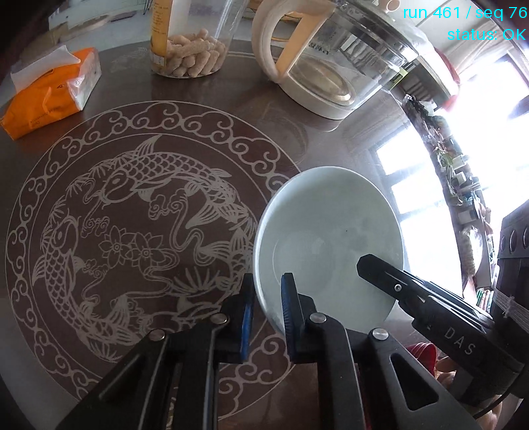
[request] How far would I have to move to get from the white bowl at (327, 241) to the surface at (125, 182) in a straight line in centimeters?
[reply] approximately 17.6 centimetres
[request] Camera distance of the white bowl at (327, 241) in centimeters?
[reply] approximately 14.8 centimetres
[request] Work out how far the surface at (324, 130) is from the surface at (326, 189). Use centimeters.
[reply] approximately 16.7 centimetres
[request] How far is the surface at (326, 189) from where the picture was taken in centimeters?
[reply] approximately 13.0 centimetres
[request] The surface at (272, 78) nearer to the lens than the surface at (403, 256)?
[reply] no
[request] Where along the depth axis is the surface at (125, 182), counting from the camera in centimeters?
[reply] approximately 14.3 centimetres
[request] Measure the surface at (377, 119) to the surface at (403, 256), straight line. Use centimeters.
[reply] approximately 34.7 centimetres
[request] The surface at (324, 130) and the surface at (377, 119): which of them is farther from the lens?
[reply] the surface at (377, 119)
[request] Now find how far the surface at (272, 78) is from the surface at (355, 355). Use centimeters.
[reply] approximately 29.9 centimetres
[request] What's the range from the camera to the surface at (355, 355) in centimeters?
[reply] approximately 6.2 centimetres
